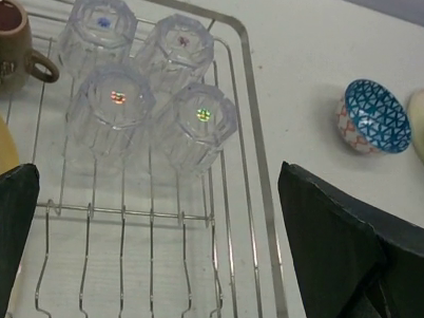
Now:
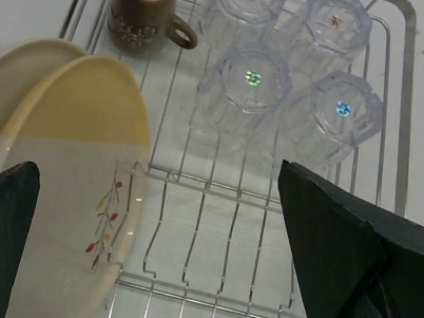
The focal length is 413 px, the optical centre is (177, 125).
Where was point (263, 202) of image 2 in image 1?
[148, 220]
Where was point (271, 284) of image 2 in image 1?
[170, 298]
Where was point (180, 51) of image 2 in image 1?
[43, 86]
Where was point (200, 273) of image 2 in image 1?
[97, 305]
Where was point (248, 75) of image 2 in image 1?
[113, 95]
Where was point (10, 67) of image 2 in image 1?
out of view
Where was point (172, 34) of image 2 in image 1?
[32, 69]
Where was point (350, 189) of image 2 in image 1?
[224, 193]
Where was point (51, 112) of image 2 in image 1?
out of view
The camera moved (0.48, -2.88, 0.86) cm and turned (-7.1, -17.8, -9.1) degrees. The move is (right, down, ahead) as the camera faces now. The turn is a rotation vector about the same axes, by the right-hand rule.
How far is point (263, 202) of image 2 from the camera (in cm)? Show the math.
Same point in image 1: (148, 220)
Lens distortion: small
Corrected for the turn = (148, 220) rotated by (7.1, 17.8, 9.1) degrees = (266, 173)
Shift in y = 173 - 202 = -29 px
Pixels from centre = 173 - 125 = 48 px
Depth = (focal length · move down - pixels from centre · move ahead) / shift = (413 · (-2.88) - 48 · 0.86) / (-29) = (-1189.44 - 41.28) / (-29) = -1230.72 / (-29) = 42.4 cm
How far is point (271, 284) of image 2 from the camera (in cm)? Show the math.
Same point in image 1: (170, 298)
Lens distortion: small
Corrected for the turn = (170, 298) rotated by (7.1, 17.8, 9.1) degrees = (275, 252)
Shift in y = 252 - 284 = -32 px
Pixels from centre = 252 - 125 = 127 px
Depth = (focal length · move down - pixels from centre · move ahead) / shift = (413 · (-2.88) - 127 · 0.86) / (-32) = (-1189.44 - 109.22) / (-32) = -1298.66 / (-32) = 40.6 cm
